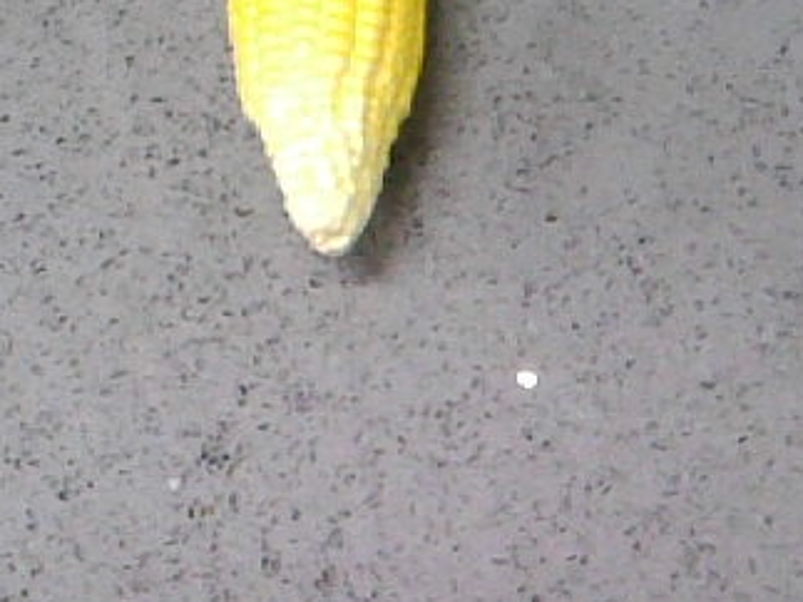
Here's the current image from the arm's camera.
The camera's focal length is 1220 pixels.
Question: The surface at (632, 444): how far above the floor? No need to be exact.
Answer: Its height is 0 cm.

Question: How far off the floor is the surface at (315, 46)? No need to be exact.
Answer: Its height is 4 cm.

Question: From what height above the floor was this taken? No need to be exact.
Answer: The camera is at 23 cm.

